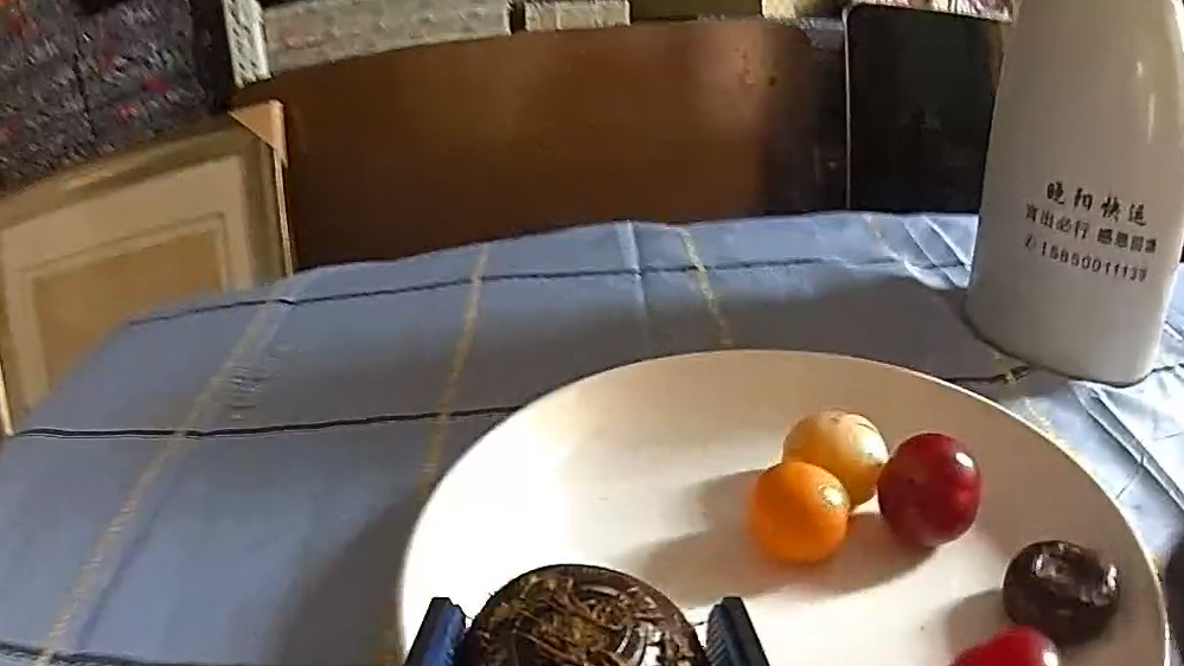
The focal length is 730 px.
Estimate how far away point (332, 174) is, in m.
1.01
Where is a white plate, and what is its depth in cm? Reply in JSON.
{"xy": [629, 468], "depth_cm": 30.0}
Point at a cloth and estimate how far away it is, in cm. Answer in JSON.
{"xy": [168, 570], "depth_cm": 27.5}
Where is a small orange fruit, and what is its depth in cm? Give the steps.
Pixel: (801, 506)
Edge pixels: (788, 562), (808, 463)
Size in the image = sqrt((808 - 788)**2 + (562 - 463)**2) = 101 px
Actual size ~ 3.4 cm
Depth = focal length * actual size / size in the image = 730 * 3.4 / 101 = 24.6 cm
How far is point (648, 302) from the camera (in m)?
0.46
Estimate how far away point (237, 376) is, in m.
0.42
